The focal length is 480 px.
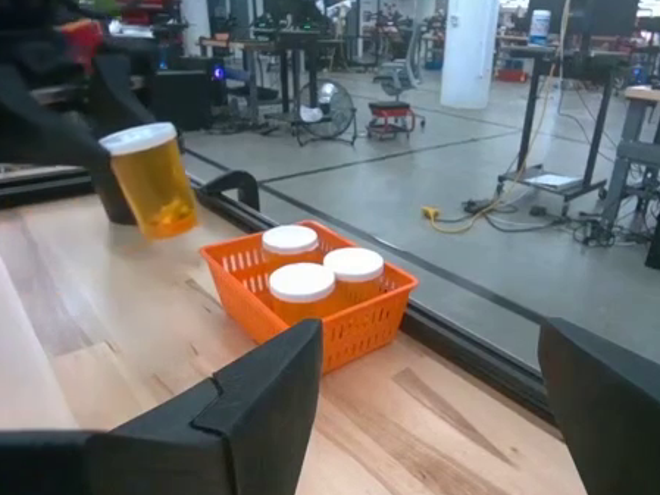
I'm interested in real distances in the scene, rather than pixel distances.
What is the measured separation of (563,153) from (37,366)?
366.8cm

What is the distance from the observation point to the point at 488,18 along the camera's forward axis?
463.4 cm

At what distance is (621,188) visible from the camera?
252.2 centimetres

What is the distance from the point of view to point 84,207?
25.86 inches

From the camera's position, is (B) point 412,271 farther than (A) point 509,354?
Yes

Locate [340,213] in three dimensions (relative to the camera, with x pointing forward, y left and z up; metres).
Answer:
(2.963, -0.072, 0.207)

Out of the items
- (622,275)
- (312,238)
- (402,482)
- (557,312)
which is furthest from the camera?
(622,275)

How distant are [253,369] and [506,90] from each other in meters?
5.78

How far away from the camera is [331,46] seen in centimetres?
473.8

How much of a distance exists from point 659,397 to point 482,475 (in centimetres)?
23.6

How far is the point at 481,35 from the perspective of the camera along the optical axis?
470.3cm

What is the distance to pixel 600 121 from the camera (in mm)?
2809

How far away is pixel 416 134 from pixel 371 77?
1.05 m

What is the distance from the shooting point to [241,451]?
0.06 metres

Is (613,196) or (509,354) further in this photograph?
(613,196)

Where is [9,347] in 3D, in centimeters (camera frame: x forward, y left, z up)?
(38.7, 24.0, -7.6)

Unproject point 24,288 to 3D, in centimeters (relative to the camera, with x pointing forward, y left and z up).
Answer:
(46.8, 27.6, -3.8)

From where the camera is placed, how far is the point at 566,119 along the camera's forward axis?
3379mm

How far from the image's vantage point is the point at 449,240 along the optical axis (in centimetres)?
259.5

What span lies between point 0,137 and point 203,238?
272 millimetres

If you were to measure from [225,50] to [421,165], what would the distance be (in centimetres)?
252.6

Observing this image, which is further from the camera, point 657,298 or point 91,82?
point 657,298

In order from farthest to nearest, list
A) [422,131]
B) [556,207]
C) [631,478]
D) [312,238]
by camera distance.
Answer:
[422,131] → [556,207] → [312,238] → [631,478]
